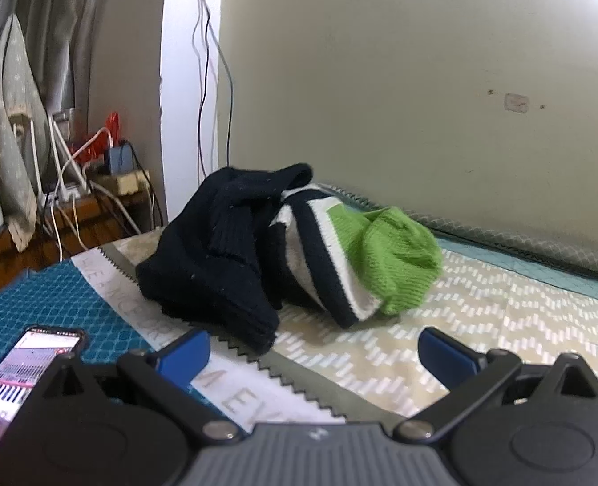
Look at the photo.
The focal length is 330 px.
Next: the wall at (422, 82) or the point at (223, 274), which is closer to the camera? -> the point at (223, 274)
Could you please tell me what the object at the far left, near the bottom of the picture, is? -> It is a smartphone with its screen lit up.
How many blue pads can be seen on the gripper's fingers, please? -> Two blue pads
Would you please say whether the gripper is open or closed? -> The gripper is open.
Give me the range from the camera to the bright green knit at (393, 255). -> 252mm
